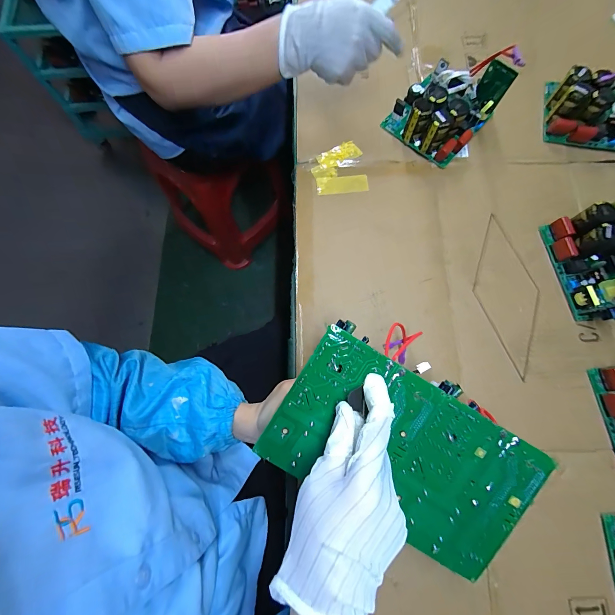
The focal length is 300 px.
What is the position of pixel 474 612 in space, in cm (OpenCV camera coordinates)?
(17.1, 31.1, 30.9)

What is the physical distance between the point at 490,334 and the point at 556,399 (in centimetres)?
10.4

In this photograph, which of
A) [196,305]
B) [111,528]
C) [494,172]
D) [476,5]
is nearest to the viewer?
[111,528]

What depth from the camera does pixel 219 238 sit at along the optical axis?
1055 millimetres

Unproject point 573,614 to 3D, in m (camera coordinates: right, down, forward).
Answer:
(0.272, 0.314, 0.309)

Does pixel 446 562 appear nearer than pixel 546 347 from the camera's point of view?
Yes

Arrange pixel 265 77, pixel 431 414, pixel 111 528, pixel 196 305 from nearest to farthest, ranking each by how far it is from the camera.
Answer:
pixel 111 528 → pixel 431 414 → pixel 265 77 → pixel 196 305

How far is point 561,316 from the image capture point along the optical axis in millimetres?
398

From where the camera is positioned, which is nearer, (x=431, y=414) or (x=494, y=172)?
(x=431, y=414)

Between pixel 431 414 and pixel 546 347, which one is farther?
pixel 546 347

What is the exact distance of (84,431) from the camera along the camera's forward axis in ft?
0.766

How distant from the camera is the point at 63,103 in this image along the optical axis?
3.696 feet

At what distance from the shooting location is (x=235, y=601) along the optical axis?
38.1 centimetres

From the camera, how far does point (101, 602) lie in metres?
0.178

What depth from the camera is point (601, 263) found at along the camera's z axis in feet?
1.305

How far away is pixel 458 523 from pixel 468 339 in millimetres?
203

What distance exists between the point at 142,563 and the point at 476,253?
18.63 inches

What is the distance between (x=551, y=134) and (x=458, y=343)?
0.373 metres

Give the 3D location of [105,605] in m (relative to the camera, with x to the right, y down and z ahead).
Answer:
(-0.119, 0.175, 0.178)

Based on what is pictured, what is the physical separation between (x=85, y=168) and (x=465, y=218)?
1.828 m

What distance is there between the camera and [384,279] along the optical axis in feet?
1.331

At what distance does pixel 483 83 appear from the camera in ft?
1.479

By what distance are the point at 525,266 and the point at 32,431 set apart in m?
0.544
